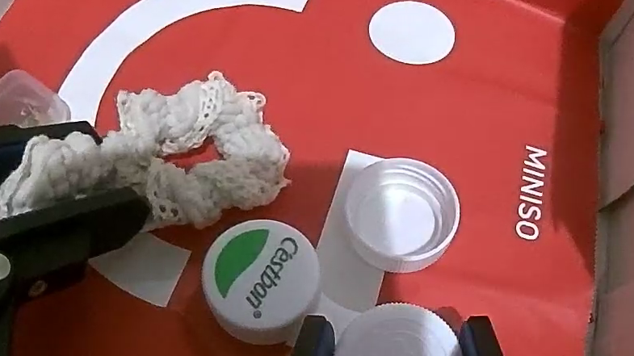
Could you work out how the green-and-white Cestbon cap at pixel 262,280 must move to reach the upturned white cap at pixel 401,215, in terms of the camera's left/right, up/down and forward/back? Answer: right by 3.3 centimetres; up by 1.5 centimetres; forward by 1.8 centimetres
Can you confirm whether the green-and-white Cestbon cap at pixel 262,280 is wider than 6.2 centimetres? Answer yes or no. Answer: no
